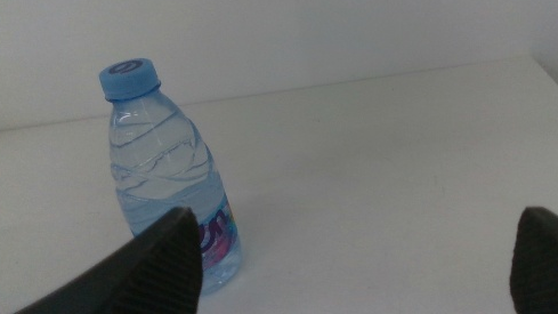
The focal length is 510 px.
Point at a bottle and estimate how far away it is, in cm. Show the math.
Location: (166, 176)
Endpoints: (116, 195), (212, 159)
Apparent size = √((212 - 116)² + (195 - 159)²) = 103 px
Physical size ≈ 6.3 cm
Depth = focal length × physical size / apparent size = 510 × 6.3 / 103 = 31.2 cm
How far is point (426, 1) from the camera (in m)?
0.592
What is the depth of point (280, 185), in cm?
46.2
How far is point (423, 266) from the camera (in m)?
0.346
